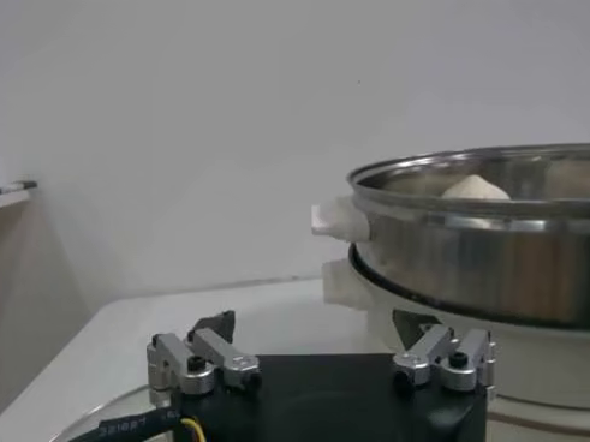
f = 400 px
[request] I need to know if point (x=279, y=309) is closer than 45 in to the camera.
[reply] yep
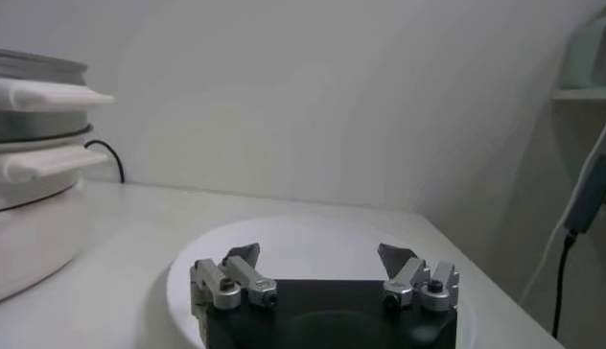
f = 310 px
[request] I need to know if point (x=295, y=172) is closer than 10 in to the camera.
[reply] nope
